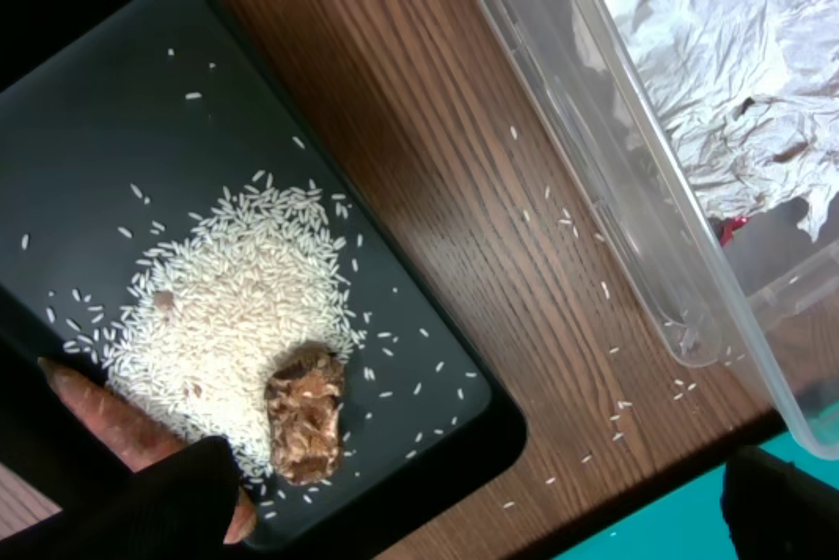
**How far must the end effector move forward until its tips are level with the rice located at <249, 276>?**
approx. 0.144 m

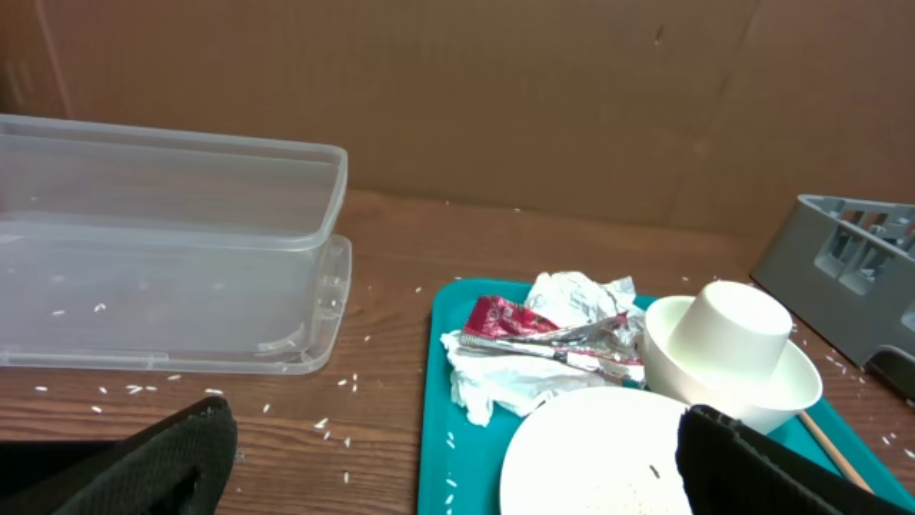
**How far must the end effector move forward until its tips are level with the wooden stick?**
approx. 0.175 m

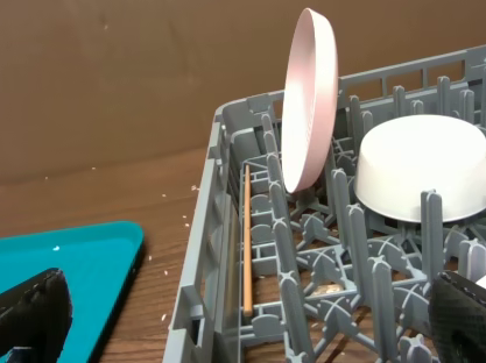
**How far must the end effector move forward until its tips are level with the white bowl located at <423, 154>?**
approx. 0.195 m

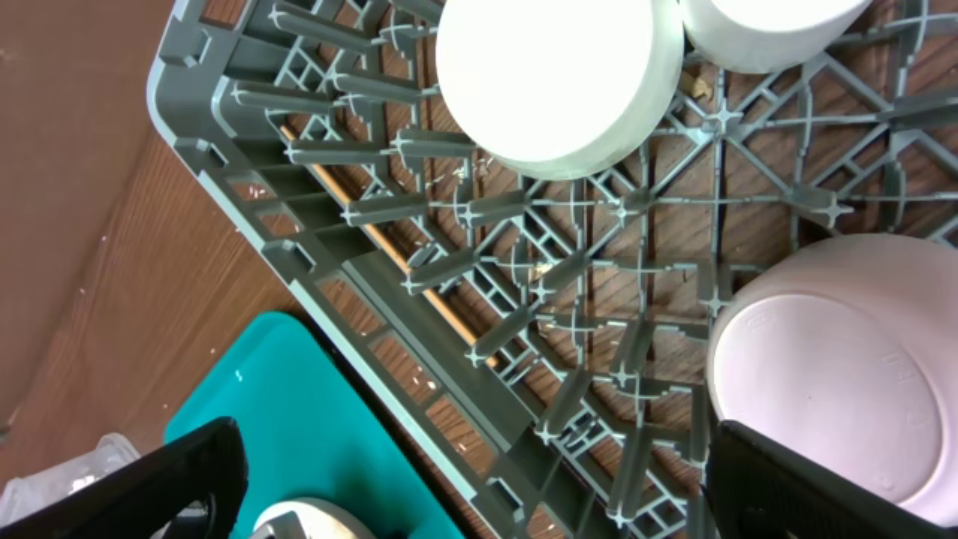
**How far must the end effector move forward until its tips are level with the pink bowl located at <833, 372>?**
approx. 0.074 m

